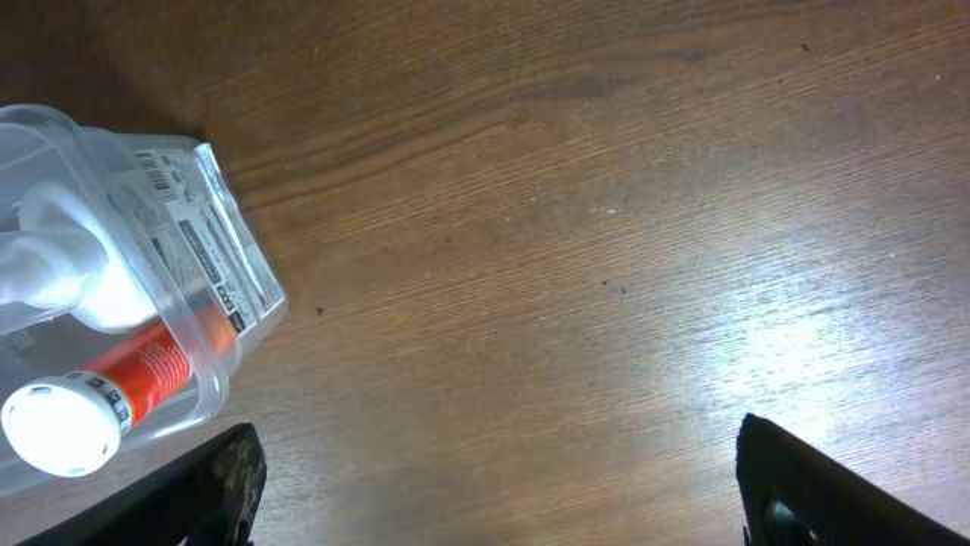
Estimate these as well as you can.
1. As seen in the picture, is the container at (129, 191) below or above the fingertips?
above
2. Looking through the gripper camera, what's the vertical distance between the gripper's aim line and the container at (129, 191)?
up by 0.8 inches
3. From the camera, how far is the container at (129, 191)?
7.4 inches
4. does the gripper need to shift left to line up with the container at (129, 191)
yes
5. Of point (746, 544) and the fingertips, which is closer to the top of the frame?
the fingertips
